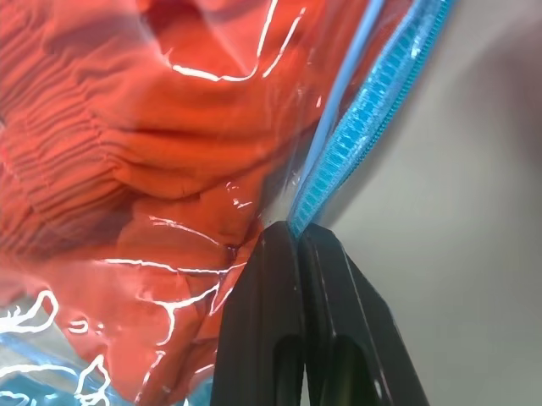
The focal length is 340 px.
Between the spot at (x=176, y=99) and the spot at (x=80, y=257), which is further from where the shot was taken? -> the spot at (x=80, y=257)
Give the depth of the spot at (x=83, y=106) relative to the camera. -> 93 mm
How far off is the spot at (x=28, y=144) from whoever took this picture? -> 97 mm
Measure how far the spot at (x=28, y=144) and the spot at (x=83, y=106) are from each other. -> 21 mm
Checking: how far is the spot at (x=278, y=226) from my camera right now? -> 79 mm
